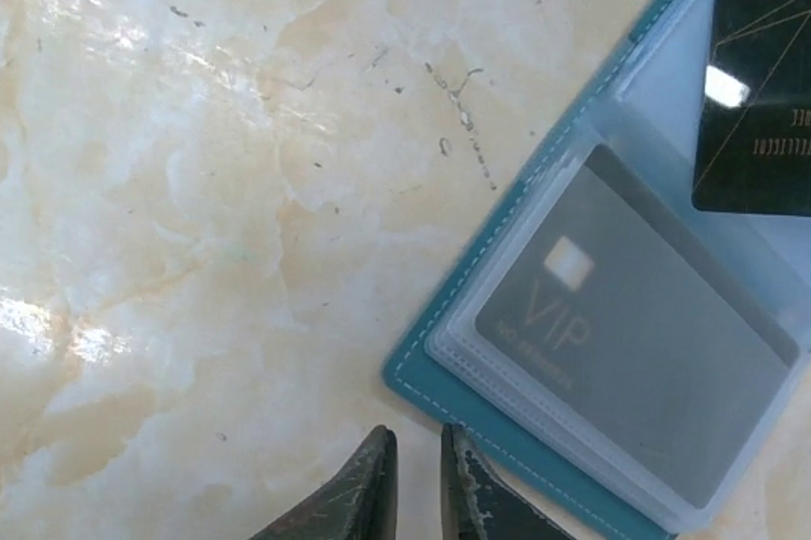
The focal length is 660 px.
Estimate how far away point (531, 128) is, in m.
0.157
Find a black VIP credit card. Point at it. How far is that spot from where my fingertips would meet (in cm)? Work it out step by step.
Where the fingertips would meet: pixel (418, 441), depth: about 14.9 cm
Black VIP credit card: pixel (616, 314), depth: about 15.7 cm
Forward = object depth - fingertip depth = 15.7 - 14.9 = 0.8 cm
Right of the fingertips: about 4.7 cm
Down from the fingertips: about -2.9 cm
Distance = sqrt(forward^2 + right^2 + down^2) = sqrt(0.8^2 + 4.7^2 + (-2.9)^2) = 5.6 cm
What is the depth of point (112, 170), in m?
0.137
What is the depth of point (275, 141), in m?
0.144
